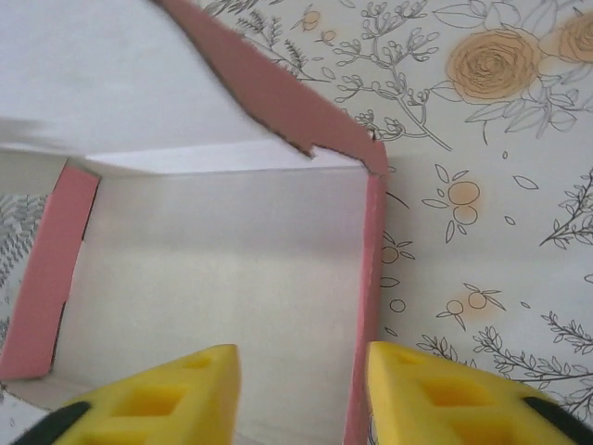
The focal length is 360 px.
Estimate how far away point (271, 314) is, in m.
0.176
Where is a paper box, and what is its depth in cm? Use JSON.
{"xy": [225, 236], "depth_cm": 19.8}
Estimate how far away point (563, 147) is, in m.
0.149
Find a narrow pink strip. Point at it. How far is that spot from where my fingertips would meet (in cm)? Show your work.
Where the fingertips would meet: pixel (303, 360), depth ≈ 9.3 cm
Narrow pink strip: pixel (28, 351), depth ≈ 21.1 cm
Ahead = object depth − fingertip depth = 21.1 − 9.3 = 11.8 cm
Right of the fingertips ≈ -16.1 cm
Down from the fingertips ≈ 4.1 cm
Distance = √(ahead² + right² + down²) = √(11.8² + (-16.1)² + 4.1²) = 20.4 cm
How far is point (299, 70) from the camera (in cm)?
21.0
